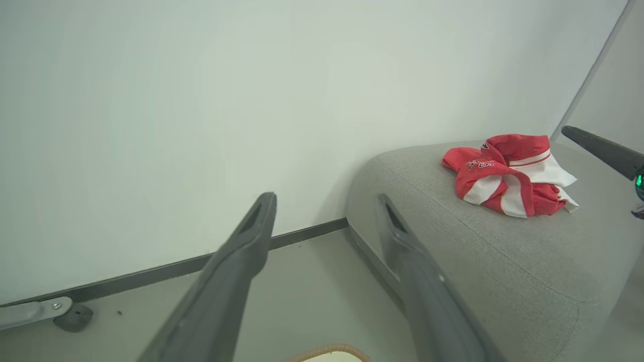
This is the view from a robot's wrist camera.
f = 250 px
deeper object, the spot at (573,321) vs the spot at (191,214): spot at (191,214)
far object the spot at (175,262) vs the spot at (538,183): spot at (175,262)
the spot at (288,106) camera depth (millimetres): 541
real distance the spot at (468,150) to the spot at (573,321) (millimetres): 370
